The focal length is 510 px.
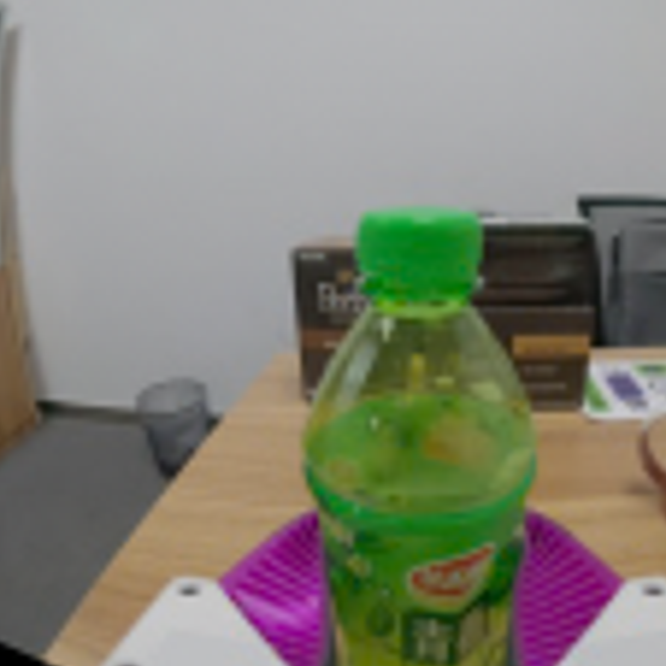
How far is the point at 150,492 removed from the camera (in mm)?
1640

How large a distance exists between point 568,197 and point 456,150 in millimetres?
389

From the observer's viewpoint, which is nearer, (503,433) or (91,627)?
(503,433)

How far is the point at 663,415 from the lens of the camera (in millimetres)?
380

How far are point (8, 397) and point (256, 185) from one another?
1436mm

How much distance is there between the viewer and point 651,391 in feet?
1.403

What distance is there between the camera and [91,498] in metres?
1.599

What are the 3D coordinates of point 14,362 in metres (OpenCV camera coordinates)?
(-1.426, 0.149, 1.950)

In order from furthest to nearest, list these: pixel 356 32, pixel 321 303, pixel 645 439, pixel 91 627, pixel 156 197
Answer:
pixel 156 197 → pixel 356 32 → pixel 321 303 → pixel 645 439 → pixel 91 627

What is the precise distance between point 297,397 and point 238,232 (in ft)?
4.268

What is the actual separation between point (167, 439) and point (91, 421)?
69.8 centimetres

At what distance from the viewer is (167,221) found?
175.0cm

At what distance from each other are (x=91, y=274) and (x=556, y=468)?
1.944 meters

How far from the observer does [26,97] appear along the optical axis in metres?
1.724

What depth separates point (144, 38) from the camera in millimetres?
1560

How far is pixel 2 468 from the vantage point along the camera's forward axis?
68.51 inches

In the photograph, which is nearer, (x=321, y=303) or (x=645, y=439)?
(x=645, y=439)

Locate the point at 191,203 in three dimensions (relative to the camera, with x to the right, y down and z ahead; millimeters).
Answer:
(-504, -440, 1713)

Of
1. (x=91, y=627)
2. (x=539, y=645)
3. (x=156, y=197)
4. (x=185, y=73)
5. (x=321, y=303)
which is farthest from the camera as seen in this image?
(x=156, y=197)

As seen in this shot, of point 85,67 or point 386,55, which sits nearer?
point 386,55

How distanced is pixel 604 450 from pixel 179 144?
5.508 feet

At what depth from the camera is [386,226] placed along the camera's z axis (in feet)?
0.304

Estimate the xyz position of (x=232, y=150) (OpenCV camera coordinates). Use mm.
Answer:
(-350, -600, 1628)
